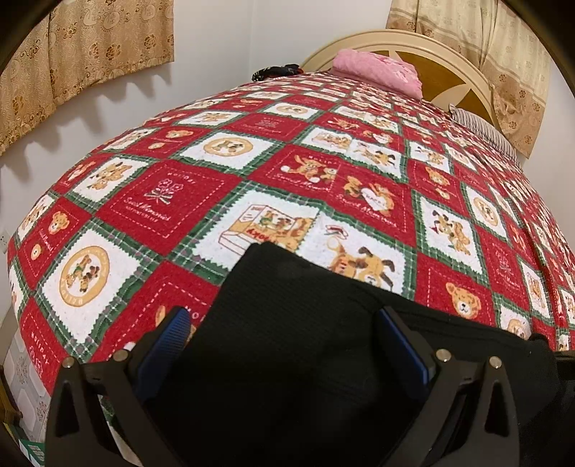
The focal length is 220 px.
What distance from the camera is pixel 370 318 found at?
0.326ft

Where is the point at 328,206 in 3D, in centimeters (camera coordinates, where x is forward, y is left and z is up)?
(16.8, -3.7, 3.1)

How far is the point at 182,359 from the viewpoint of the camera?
0.080 m

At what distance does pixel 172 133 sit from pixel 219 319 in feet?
0.904

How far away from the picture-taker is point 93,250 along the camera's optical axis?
12.0 centimetres

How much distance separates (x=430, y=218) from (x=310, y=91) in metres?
0.506

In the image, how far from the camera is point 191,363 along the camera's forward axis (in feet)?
0.258

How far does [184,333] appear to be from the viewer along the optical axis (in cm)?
9.1

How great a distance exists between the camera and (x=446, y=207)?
19.2cm

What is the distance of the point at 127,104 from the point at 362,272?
1.304 m

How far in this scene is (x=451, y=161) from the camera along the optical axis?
279mm

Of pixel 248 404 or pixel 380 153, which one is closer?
pixel 248 404

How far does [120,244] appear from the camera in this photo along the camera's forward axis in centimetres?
12.7

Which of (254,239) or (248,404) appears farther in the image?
(254,239)

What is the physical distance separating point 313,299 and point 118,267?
0.407ft

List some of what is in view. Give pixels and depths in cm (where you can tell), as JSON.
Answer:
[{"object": "pink blanket", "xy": [377, 70], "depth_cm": 85.3}, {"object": "striped pillow", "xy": [482, 133]}, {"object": "cream headboard", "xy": [431, 54]}]

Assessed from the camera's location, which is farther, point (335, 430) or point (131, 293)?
point (131, 293)

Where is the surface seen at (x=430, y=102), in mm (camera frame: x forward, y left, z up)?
(1055, -1074, 1024)
